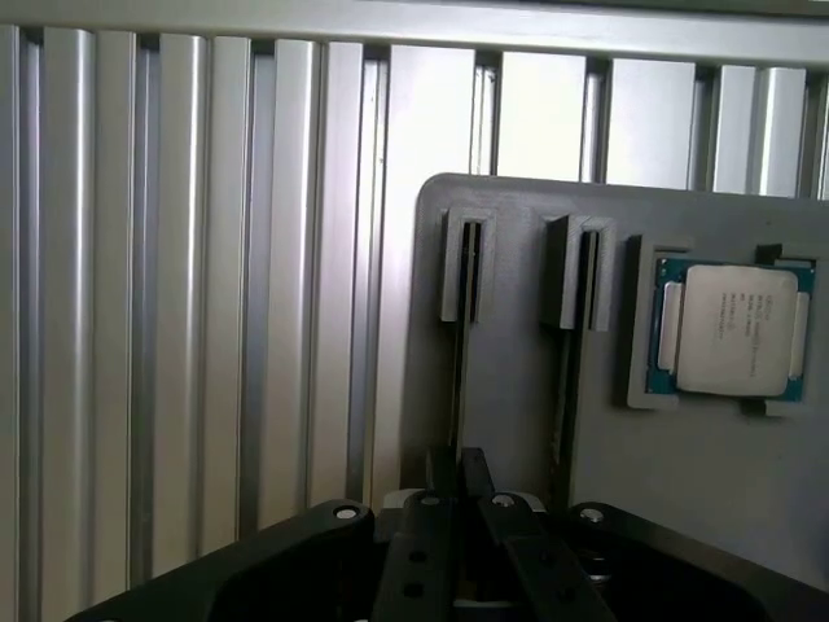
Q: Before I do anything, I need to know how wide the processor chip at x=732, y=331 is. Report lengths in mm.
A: To fit around the processor chip at x=732, y=331, the fingers should spread 50 mm.
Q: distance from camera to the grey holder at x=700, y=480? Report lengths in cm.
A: Relative to the camera, the grey holder at x=700, y=480 sits at a depth of 17.9 cm.
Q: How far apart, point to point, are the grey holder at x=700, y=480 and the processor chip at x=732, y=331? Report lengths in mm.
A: A straight line from the grey holder at x=700, y=480 to the processor chip at x=732, y=331 would be 56 mm long.
